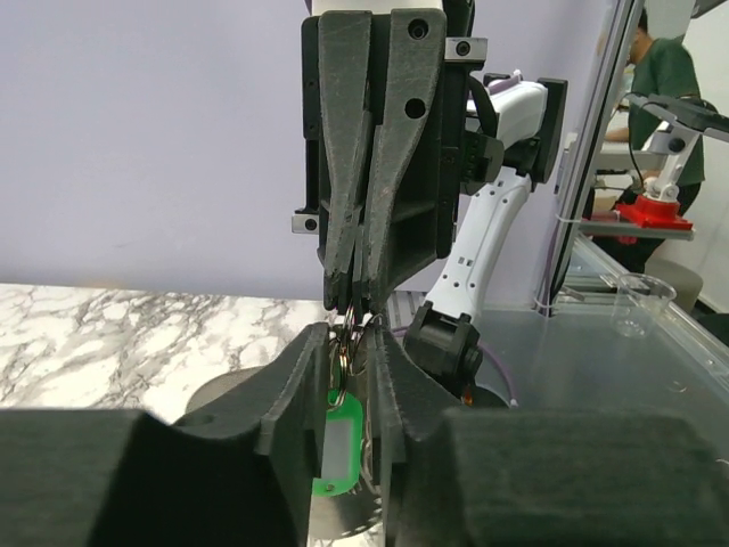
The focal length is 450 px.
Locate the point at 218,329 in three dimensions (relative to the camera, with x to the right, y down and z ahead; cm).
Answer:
(-24.1, 8.2, 71.6)

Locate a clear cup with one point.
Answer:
(640, 305)

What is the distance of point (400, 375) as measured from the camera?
9.8 centimetres

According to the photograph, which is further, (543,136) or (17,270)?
(17,270)

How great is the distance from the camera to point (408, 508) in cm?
5.7

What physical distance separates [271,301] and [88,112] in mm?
419

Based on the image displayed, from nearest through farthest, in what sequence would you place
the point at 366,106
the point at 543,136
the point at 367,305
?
the point at 367,305 → the point at 366,106 → the point at 543,136

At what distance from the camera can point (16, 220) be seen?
77.3 cm

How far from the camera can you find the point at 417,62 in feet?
0.548

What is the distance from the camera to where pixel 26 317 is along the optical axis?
70.7 centimetres

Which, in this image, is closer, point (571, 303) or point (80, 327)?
point (80, 327)

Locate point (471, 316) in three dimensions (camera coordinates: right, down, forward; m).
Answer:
(0.116, 0.042, 0.507)

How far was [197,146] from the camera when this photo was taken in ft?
2.370

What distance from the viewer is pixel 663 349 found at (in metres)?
0.756

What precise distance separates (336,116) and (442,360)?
1.230ft

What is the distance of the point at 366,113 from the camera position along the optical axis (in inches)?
6.57

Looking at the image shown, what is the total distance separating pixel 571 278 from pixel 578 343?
26.2 centimetres

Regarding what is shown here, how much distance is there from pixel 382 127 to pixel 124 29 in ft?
2.209
